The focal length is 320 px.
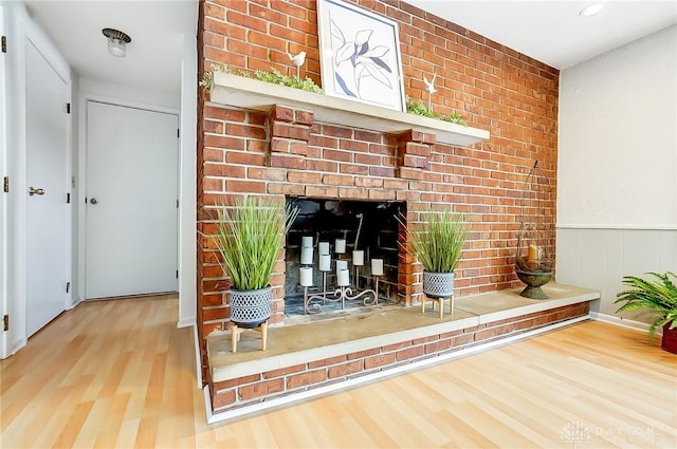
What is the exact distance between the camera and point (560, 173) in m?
2.79

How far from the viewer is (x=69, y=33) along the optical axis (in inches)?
87.3

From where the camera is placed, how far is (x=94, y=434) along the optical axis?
1114 millimetres

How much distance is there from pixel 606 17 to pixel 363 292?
2.41 m

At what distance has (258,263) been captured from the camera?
1.28 metres

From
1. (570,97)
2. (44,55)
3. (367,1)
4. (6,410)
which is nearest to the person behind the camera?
(6,410)

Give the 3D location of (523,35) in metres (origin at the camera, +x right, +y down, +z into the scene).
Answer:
(1.34, -1.37, 2.29)

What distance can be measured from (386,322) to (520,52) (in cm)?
242

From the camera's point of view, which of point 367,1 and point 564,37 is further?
point 564,37

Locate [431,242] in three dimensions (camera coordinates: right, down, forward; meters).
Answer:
(0.52, 0.10, 1.79)

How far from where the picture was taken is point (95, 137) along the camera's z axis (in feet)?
9.76

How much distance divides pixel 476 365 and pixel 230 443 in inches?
50.6

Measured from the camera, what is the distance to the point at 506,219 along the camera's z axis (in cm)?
250

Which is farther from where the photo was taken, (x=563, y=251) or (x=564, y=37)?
(x=563, y=251)

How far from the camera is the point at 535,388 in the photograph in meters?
1.46

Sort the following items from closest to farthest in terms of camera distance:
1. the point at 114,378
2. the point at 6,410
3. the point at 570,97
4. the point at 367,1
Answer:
1. the point at 6,410
2. the point at 114,378
3. the point at 367,1
4. the point at 570,97

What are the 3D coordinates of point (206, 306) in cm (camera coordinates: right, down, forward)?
(-60, 38, 144)

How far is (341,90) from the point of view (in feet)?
5.49

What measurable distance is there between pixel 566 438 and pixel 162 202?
11.7ft

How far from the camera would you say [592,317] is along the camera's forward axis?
2521mm

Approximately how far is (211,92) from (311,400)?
54.7 inches

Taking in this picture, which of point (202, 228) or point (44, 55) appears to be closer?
point (202, 228)

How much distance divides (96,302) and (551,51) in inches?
176
